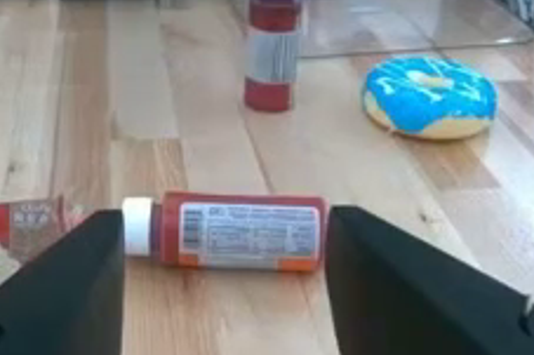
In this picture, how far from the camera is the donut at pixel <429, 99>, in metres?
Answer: It's about 0.474 metres away.
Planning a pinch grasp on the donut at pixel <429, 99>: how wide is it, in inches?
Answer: I'd say 3.1 inches.
